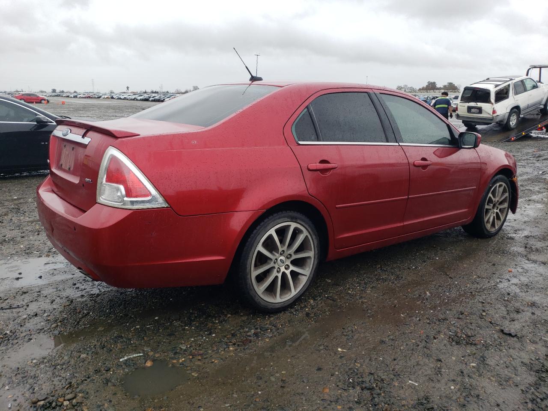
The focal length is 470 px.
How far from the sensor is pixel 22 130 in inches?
308

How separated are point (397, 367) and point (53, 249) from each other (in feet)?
11.3

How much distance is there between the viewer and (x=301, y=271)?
3.32 meters

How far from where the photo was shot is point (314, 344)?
2854mm

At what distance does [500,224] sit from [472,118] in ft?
49.8

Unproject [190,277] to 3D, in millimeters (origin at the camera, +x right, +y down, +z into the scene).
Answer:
(-511, 440, 2861)

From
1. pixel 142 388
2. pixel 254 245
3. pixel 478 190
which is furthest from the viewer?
pixel 478 190

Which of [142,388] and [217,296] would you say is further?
[217,296]

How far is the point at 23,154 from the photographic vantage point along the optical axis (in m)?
7.91

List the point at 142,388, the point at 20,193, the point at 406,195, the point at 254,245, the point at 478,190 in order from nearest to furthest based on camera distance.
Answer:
1. the point at 142,388
2. the point at 254,245
3. the point at 406,195
4. the point at 478,190
5. the point at 20,193

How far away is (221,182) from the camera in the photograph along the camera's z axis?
279 centimetres

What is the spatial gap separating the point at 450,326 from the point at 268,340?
4.04 ft

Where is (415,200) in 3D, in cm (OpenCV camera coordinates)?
(121, -5, 399)

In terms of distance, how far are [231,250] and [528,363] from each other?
1.85m

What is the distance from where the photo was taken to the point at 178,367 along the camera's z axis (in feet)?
8.52

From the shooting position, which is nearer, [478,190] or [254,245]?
[254,245]

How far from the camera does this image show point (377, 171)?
3.63 metres

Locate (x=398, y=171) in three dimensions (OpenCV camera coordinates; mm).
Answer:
(1014, -273, 3789)

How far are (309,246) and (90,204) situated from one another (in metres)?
1.49

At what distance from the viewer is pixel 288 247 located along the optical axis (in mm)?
3240

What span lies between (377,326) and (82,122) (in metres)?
2.38

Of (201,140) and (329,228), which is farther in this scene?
(329,228)

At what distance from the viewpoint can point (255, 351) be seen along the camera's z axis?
2.78m
